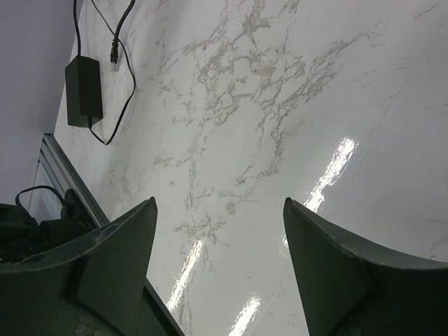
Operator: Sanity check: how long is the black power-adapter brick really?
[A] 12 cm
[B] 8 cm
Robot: A
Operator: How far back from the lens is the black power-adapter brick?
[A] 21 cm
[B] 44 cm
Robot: B
